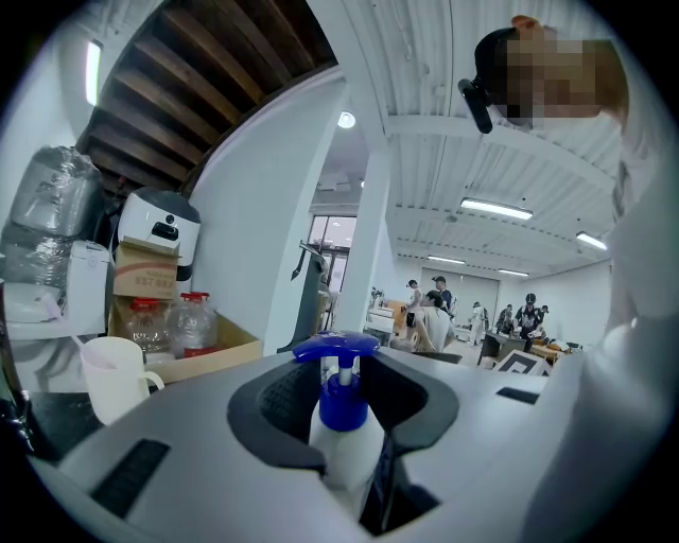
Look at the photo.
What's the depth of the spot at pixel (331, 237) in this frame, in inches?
It's 196.6 inches away.
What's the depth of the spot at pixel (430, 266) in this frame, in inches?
It's 164.8 inches away.
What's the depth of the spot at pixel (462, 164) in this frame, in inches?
It's 61.2 inches away.
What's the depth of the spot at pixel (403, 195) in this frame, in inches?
It's 103.6 inches away.
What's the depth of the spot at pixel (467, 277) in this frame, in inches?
It's 154.7 inches away.
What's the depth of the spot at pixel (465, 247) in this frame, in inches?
It's 149.9 inches away.
